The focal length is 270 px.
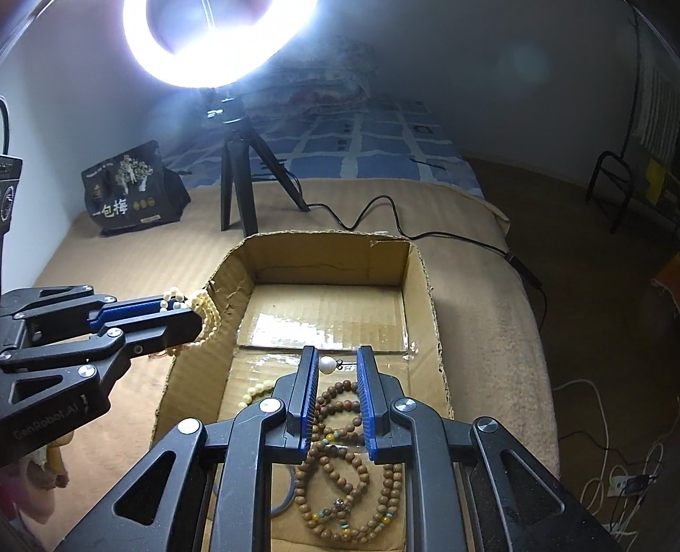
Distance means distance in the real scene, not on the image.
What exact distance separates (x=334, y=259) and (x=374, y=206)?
16.0 cm

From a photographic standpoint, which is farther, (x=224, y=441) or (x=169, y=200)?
(x=169, y=200)

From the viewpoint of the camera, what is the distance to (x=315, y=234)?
0.793ft

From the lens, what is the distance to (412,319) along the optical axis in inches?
8.66

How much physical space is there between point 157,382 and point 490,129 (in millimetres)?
1724

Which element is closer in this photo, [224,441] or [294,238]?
[224,441]

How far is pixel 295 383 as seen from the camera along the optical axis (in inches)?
3.62

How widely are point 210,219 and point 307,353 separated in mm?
369

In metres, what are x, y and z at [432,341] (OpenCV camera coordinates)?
(0.062, 0.043, 0.168)

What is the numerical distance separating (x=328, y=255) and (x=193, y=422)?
0.205 m

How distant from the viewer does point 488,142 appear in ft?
4.126

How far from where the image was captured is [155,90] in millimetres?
642

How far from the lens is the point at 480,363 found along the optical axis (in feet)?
0.693

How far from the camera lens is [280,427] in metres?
0.072

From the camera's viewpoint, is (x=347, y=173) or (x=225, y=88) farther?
(x=347, y=173)

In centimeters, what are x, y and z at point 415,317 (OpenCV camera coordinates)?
(6.1, 3.3, 21.2)

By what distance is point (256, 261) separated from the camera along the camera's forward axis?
26.3cm

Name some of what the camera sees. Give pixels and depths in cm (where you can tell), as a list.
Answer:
- pearls (207,308)
- brown wooden bead necklace (343,475)
- pin (327,364): 12.7 cm
- grey bangle (284,496)
